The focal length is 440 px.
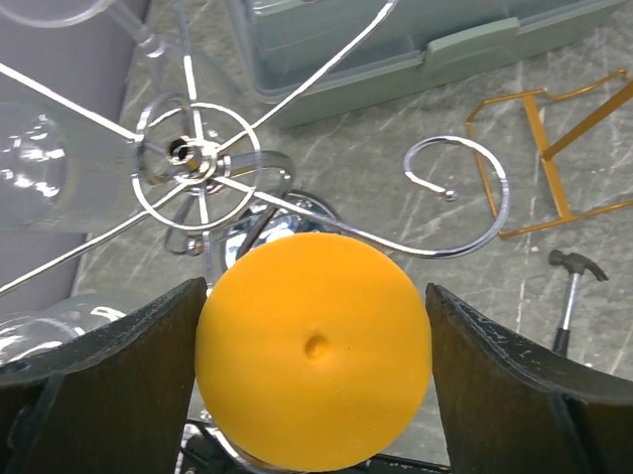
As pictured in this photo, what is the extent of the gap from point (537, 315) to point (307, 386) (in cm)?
43.7

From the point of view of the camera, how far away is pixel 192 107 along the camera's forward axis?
0.169 m

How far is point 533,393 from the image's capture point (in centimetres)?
6.5

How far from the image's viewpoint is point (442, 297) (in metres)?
0.126

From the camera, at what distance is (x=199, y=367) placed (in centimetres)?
13.3

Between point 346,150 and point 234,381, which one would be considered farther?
point 346,150

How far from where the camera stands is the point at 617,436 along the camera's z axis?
0.161ft

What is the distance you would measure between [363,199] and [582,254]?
0.862 feet

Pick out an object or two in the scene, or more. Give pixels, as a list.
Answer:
- silver wine glass rack [199,157]
- orange wine glass [313,349]

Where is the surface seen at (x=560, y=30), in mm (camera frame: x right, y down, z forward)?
(262, -222, 452)

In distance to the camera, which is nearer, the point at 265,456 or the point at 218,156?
the point at 265,456

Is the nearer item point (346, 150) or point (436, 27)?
point (436, 27)

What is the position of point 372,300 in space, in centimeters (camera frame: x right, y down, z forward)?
(1.7, 2.0, 13.4)

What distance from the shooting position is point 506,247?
19.51 inches

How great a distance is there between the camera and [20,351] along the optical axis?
16.0 cm

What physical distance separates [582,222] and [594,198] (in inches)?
1.34

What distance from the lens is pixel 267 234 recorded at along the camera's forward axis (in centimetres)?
48.4

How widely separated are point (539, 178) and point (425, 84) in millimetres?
177
